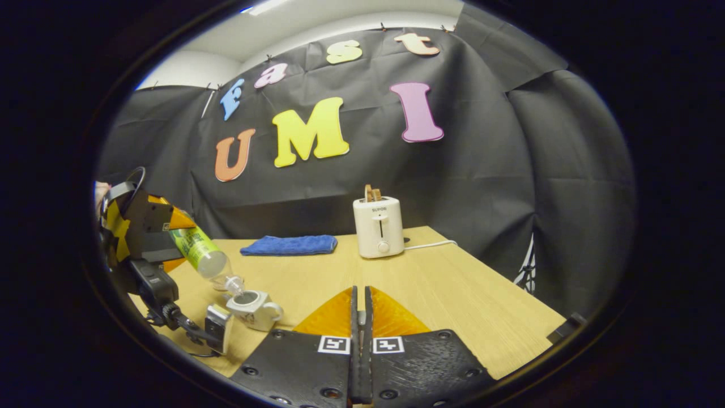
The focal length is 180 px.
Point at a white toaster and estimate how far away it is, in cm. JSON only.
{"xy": [378, 221], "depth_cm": 45.1}
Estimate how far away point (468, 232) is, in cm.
62.6
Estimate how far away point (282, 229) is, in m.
0.755
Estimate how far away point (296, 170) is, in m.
0.723
